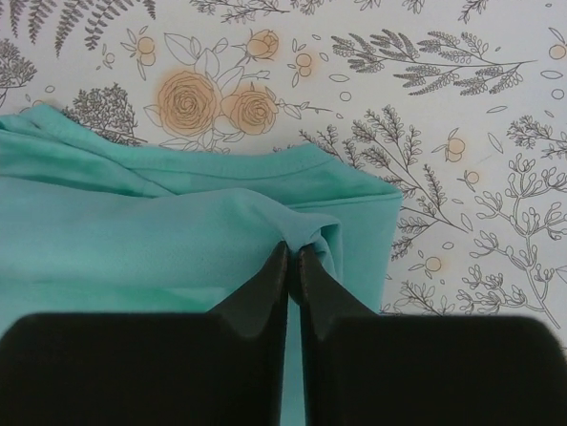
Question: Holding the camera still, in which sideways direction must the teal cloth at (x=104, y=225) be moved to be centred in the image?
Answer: right

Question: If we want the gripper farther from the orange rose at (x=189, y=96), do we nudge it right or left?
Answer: right

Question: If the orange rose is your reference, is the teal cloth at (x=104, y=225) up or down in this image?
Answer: down

